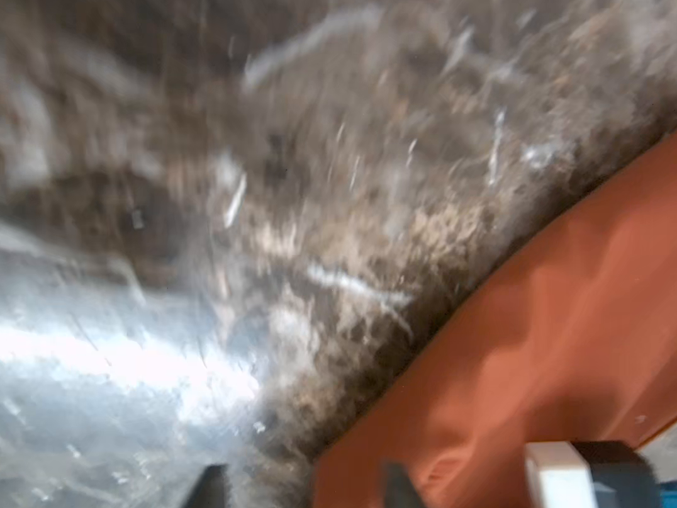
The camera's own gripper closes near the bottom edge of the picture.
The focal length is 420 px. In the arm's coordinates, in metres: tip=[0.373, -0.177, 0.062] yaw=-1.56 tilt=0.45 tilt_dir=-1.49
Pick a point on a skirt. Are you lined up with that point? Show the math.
Skirt: pixel (586, 297)
Going straight down, the gripper lands at: (236, 357)
Offset right in the image ≈ 0.134 m
Offset up in the image ≈ -0.001 m
Image right, in the arm's axes = (cos(yaw), sin(yaw)) = (cos(-1.56), sin(-1.56)) = (0.011, -1.000)
Image up, in the arm's axes = (-sin(yaw), cos(yaw)) = (1.000, 0.011)
Move = offset right × image right + offset up × image up = 0.134 × (0.011, -1.000) + (-0.001) × (1.000, 0.011) = (0.000, -0.134) m
Target = tip + move = (0.373, -0.177) + (0.000, -0.134) = (0.373, -0.311) m
Length of the move = √(0.000² + (-0.134)²) = 0.134 m
Lined up (within 0.02 m)? 0.134 ≥ 0.02, so no
